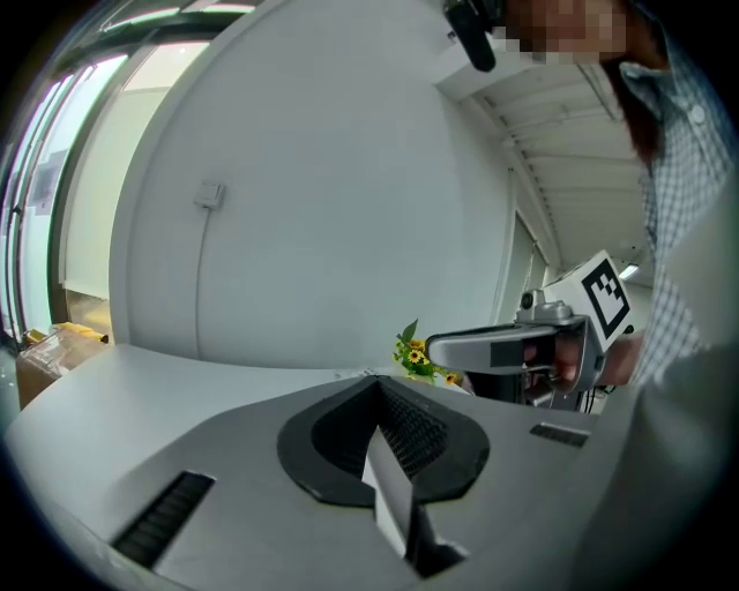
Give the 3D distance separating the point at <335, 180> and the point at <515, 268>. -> 241.3cm
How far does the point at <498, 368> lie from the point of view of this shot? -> 11.0cm
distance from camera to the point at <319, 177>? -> 52.5cm
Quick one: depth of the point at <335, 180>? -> 55.4cm
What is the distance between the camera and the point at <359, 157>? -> 57.3cm
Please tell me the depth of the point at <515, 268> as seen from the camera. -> 188.6cm
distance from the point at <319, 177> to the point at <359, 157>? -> 18.9cm
